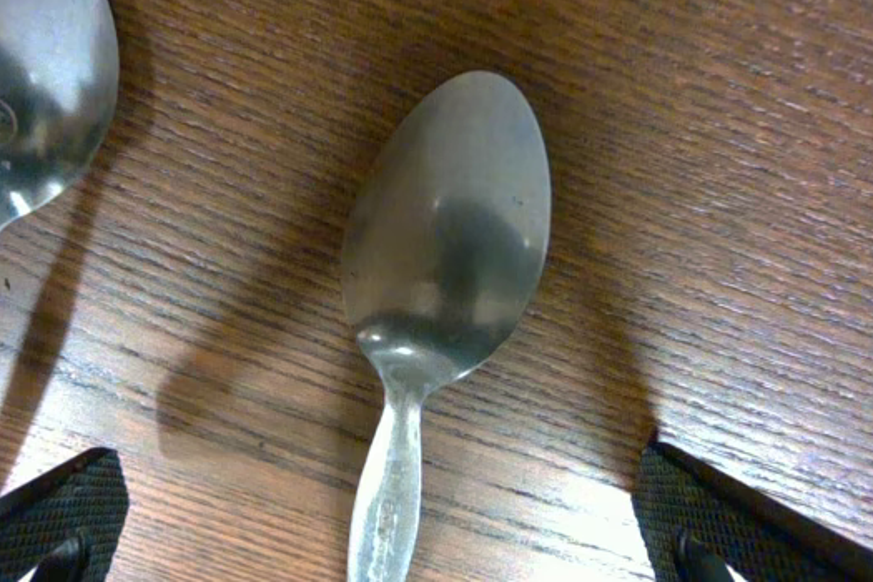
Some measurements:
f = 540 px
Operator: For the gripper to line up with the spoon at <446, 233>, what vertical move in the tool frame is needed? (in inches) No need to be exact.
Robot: 2 in up
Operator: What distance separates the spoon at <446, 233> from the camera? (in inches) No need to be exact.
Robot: roughly 3 in
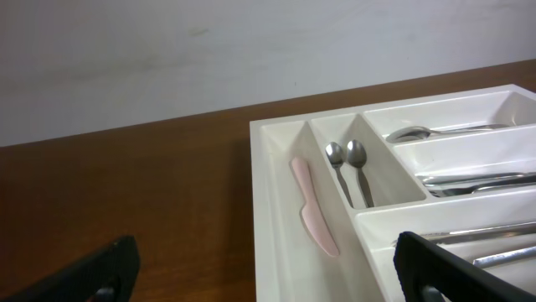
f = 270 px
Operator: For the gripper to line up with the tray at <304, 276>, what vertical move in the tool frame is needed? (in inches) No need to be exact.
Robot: 6 in down
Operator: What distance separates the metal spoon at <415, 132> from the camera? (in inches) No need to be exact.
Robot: roughly 17 in
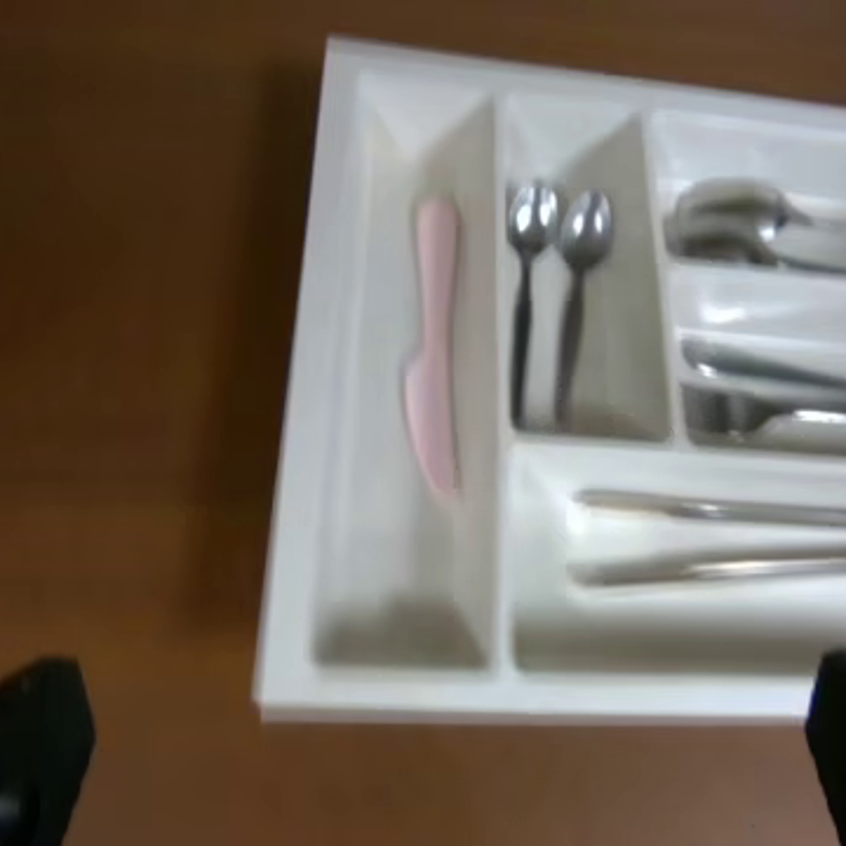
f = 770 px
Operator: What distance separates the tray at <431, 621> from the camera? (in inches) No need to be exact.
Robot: roughly 14 in
